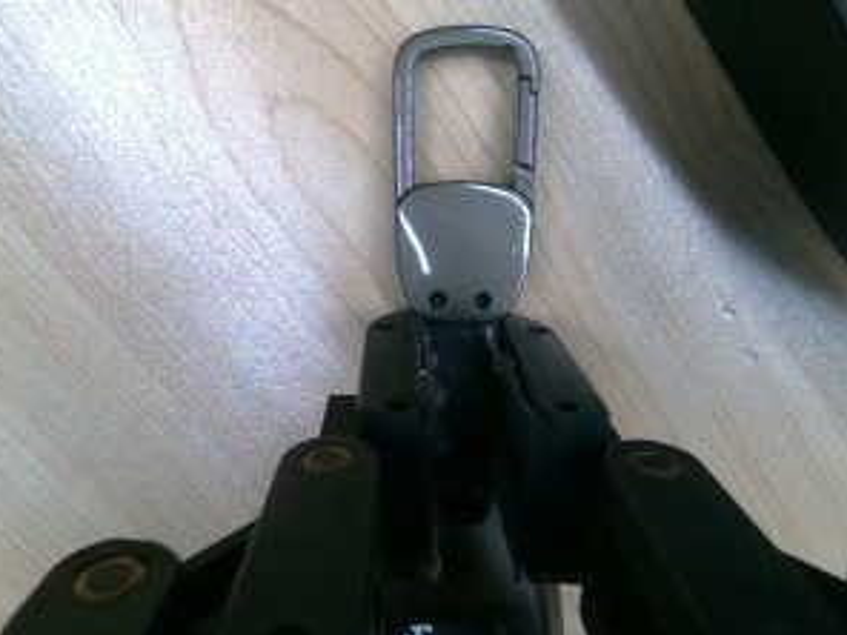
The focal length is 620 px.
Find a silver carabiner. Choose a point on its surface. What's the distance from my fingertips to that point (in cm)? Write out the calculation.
Where the fingertips would meet: pixel (451, 379), depth ≈ 11.2 cm
Silver carabiner: pixel (464, 221), depth ≈ 8.0 cm
Ahead = object depth − fingertip depth = 8.0 − 11.2 = -3.2 cm
Right of the fingertips ≈ -0.1 cm
Down from the fingertips ≈ -2.2 cm
Total distance = √(ahead² + right² + down²) = √((-3.2)² + (-0.1)² + (-2.2)²) = 3.9 cm
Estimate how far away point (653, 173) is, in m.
0.098
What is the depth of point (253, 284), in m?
0.104
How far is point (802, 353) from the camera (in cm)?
10.6
